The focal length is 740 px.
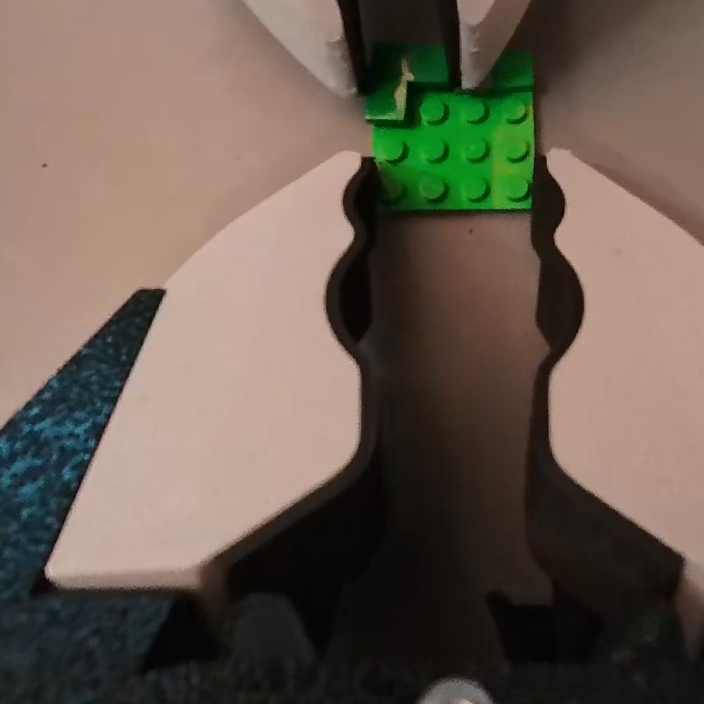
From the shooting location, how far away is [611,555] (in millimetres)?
71

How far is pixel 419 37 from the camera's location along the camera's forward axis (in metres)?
0.146

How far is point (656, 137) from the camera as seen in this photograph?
5.35 inches

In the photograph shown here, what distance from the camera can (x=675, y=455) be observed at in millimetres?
72

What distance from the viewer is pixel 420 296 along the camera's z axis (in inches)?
5.59

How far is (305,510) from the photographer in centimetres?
7.3

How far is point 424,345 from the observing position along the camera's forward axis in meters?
0.141
